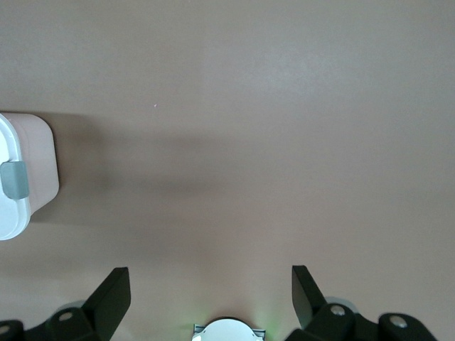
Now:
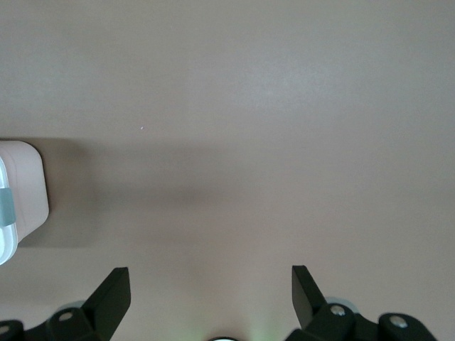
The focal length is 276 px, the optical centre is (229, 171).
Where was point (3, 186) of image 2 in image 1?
[17, 159]
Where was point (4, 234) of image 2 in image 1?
[18, 207]
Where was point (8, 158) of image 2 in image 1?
[21, 132]
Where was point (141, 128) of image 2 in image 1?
[155, 106]
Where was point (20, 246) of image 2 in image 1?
[31, 220]
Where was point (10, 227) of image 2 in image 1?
[23, 201]
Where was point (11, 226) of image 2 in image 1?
[25, 199]
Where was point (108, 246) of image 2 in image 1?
[117, 224]
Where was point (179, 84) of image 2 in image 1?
[195, 62]
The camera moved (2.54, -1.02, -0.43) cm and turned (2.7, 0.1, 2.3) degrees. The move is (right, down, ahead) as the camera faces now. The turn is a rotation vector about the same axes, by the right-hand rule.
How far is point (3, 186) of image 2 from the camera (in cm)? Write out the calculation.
Same point in image 1: (17, 159)
Lens distortion: small
Without the rotation = (17, 159) rotated by (-2.7, -0.1, -2.3) degrees = (16, 181)
Parallax in x = 16 - 3 = 13 px
Pixels from centre = 16 - 229 = -213 px
Depth = (focal length * move right - pixels from centre * move ahead) / parallax = (276 * 2.54 - (-213) * (-0.43)) / 13 = (701.04 - 91.59) / 13 = 609.45 / 13 = 46.9 cm
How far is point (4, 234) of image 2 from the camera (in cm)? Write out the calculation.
Same point in image 1: (18, 207)
Lens distortion: small
Without the rotation = (18, 207) rotated by (-2.7, -0.1, -2.3) degrees = (17, 229)
Parallax in x = 17 - 4 = 13 px
Pixels from centre = 17 - 229 = -212 px
Depth = (focal length * move right - pixels from centre * move ahead) / parallax = (276 * 2.54 - (-212) * (-0.43)) / 13 = (701.04 - 91.16) / 13 = 609.88 / 13 = 46.9 cm
